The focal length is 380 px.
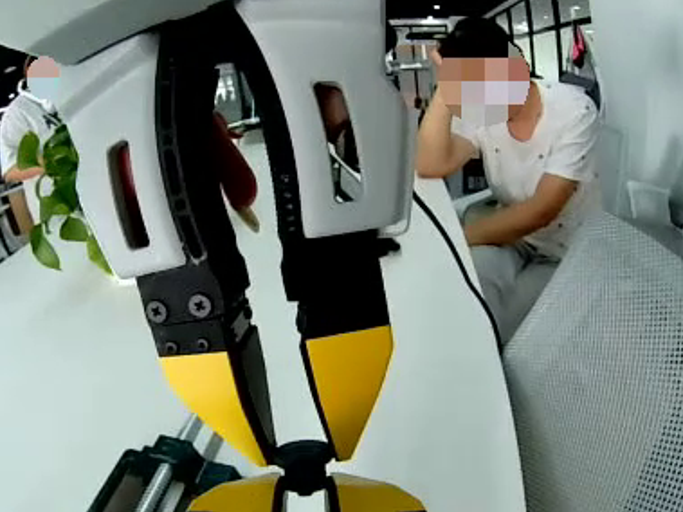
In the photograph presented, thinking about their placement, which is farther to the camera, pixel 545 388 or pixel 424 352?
pixel 424 352

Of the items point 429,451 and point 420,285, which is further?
point 420,285

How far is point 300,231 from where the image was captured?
84 mm

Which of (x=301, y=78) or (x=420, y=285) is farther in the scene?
(x=420, y=285)

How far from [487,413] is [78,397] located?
40.3 centimetres

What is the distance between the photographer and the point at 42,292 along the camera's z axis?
564mm

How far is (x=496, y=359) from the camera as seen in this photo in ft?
1.083

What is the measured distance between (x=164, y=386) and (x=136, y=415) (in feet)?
0.143

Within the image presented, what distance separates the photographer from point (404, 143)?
79 mm

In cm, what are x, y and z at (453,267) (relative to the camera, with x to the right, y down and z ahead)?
(15.0, 1.3, 49.7)

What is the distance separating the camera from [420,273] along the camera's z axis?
1.608 feet

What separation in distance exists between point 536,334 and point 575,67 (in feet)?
7.963

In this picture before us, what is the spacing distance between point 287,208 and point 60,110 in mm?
66

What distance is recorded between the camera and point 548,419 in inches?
9.73

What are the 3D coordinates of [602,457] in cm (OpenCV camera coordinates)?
(18.5, 12.5, 18.7)

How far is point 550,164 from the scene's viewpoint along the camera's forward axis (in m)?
0.761

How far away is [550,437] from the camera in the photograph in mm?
238

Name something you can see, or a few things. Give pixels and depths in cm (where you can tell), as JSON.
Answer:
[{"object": "mesh chair", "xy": [646, 437]}, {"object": "stopper", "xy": [303, 475], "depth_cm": 10.4}]
